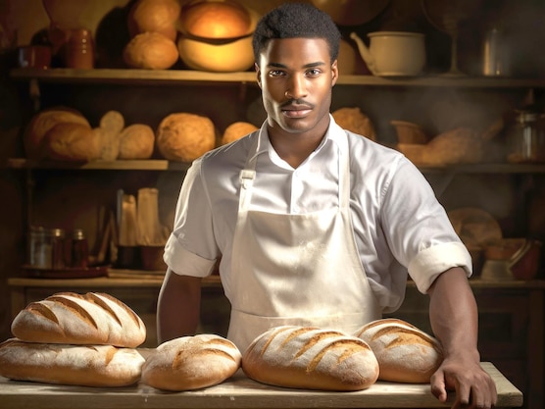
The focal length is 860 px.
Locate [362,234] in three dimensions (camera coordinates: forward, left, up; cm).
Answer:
(194, -20, -7)

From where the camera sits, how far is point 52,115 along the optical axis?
356 cm

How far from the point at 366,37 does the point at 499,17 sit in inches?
23.8

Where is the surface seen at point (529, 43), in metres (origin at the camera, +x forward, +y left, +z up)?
(3.80, -1.14, 0.71)

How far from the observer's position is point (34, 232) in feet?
11.5

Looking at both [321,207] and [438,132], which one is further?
[438,132]

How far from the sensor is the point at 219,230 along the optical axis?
2.05 meters

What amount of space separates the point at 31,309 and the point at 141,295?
77.7 inches

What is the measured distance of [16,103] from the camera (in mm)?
3762

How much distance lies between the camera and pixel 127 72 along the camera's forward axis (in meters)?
3.50

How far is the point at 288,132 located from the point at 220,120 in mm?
1922

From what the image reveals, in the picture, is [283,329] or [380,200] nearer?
[283,329]

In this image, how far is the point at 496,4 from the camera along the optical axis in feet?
12.6

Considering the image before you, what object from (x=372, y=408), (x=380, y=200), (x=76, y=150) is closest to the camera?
(x=372, y=408)

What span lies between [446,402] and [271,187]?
742 millimetres

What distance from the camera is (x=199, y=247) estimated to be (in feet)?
6.76

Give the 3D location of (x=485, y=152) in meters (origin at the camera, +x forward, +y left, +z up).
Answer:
(3.78, -0.94, 0.23)

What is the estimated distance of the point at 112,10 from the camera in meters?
3.80

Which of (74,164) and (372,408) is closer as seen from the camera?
(372,408)

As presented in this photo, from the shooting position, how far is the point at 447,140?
11.5 feet

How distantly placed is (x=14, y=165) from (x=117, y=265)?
0.59m

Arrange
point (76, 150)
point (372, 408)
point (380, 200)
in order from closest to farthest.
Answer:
1. point (372, 408)
2. point (380, 200)
3. point (76, 150)

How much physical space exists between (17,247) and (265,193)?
2138mm
